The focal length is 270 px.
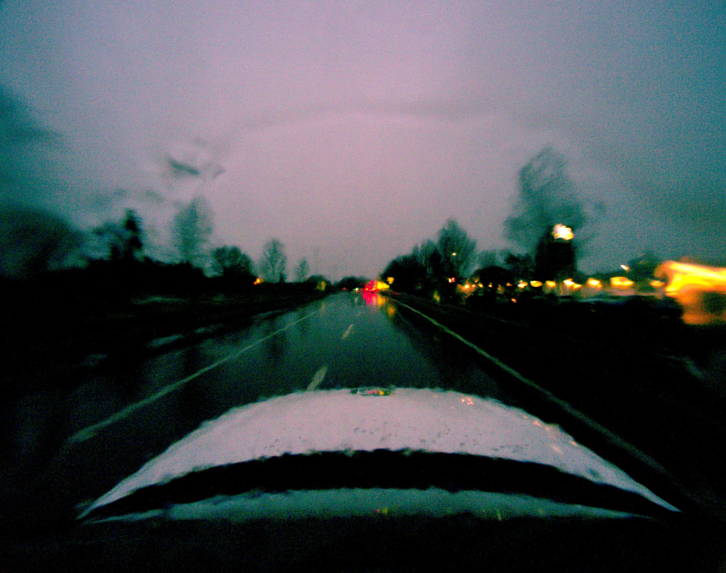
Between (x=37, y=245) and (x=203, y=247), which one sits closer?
(x=203, y=247)

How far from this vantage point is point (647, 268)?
4129 cm

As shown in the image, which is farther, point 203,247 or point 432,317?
point 203,247

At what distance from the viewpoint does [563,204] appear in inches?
377

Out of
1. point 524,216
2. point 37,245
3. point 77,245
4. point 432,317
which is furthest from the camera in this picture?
point 77,245

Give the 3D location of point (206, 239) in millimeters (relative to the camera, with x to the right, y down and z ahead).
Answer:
(-9706, -2680, 16289)

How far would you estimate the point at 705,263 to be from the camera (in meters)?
25.4

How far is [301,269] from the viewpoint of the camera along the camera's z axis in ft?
152

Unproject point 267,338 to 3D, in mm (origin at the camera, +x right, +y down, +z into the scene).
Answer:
(-3029, 1580, 8141)

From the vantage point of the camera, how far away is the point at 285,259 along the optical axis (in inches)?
1265

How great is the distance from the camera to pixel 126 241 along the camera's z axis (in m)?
32.3

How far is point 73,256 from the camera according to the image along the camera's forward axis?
31921 millimetres

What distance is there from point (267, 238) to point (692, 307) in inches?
1412

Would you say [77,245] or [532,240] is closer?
[532,240]

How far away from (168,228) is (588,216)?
20.7 m

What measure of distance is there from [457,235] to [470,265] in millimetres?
2649

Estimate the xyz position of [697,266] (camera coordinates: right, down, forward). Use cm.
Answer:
(3139, -170, 2592)

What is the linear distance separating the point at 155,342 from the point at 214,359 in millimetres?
4051

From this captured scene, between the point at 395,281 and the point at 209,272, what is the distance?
34994mm

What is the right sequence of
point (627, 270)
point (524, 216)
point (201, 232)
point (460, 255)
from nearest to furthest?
point (524, 216), point (201, 232), point (460, 255), point (627, 270)

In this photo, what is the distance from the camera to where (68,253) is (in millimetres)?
31469

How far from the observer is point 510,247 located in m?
11.1

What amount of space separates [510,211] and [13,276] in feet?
112
